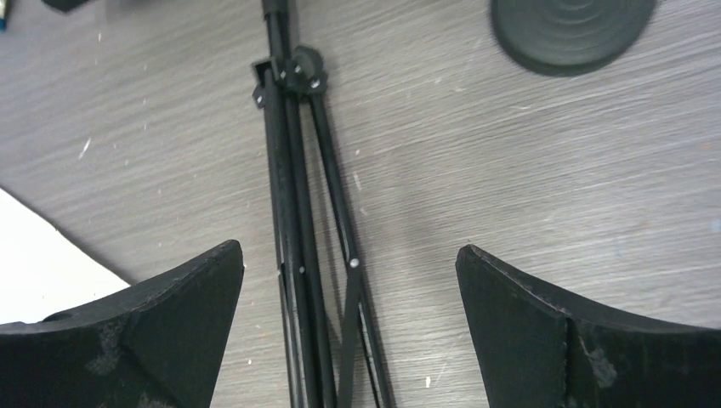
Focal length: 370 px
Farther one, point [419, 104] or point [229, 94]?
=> point [229, 94]
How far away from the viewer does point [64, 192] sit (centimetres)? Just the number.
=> 39.9
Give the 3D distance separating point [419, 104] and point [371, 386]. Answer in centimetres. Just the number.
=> 22.7
